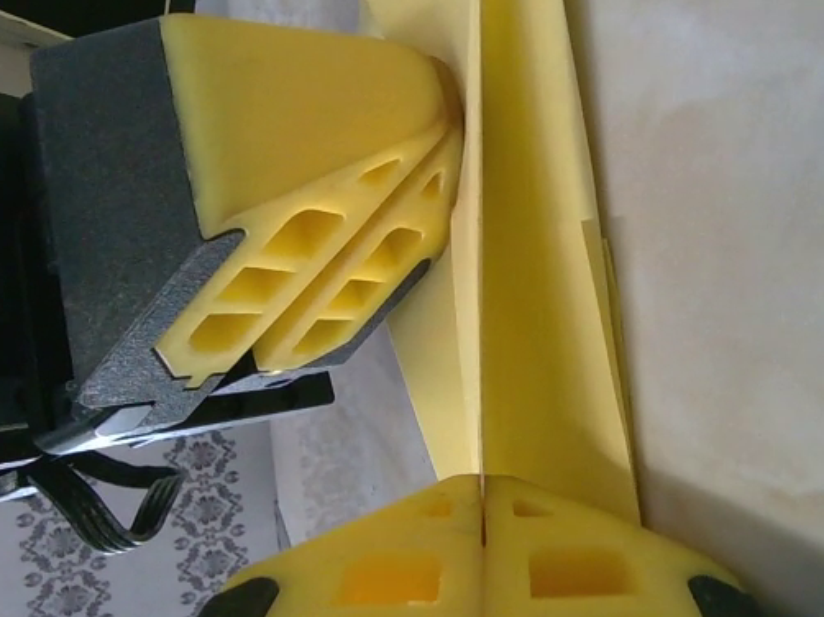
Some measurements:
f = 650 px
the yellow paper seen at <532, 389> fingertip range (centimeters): 1.9
